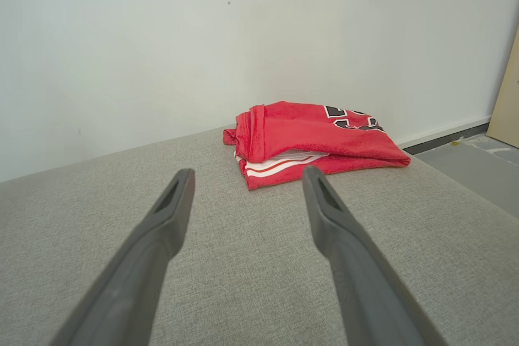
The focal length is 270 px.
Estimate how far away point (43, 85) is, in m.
0.53
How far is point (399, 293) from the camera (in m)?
0.06
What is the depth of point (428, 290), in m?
0.19
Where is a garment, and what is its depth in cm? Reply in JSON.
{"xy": [288, 135], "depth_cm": 33.9}
